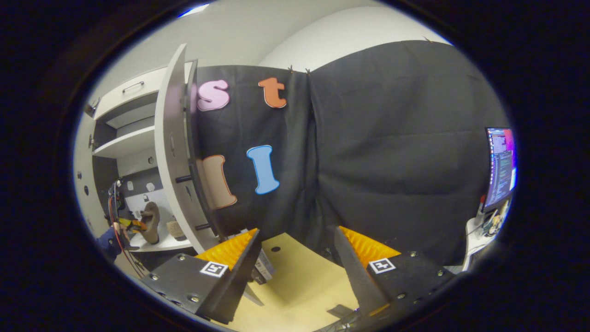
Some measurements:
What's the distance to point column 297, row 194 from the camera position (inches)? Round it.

40

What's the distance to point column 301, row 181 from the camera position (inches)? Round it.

39

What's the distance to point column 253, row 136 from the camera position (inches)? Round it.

34

